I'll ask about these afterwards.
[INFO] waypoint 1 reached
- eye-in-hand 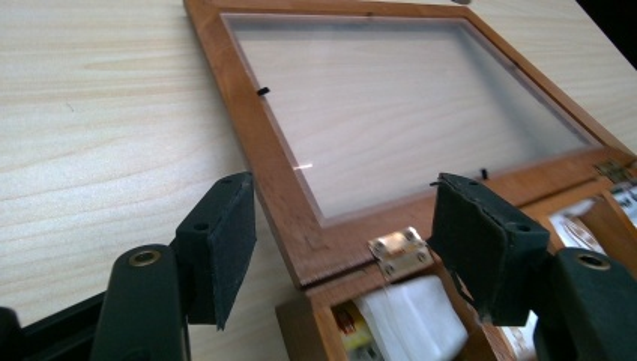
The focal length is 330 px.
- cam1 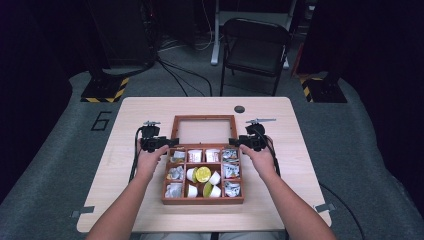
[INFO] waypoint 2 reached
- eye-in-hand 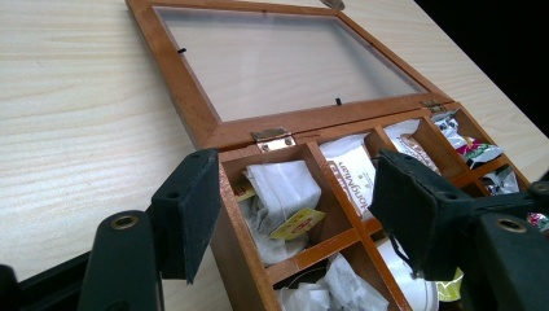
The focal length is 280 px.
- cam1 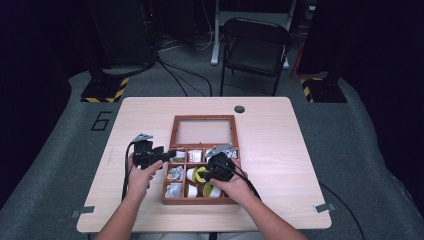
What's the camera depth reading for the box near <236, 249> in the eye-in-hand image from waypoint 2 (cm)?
13.2
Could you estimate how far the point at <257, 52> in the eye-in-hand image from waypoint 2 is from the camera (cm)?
28.6
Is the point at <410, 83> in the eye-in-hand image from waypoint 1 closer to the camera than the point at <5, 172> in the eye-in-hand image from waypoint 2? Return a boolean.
false
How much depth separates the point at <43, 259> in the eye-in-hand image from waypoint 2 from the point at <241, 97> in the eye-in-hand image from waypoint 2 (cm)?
10.5
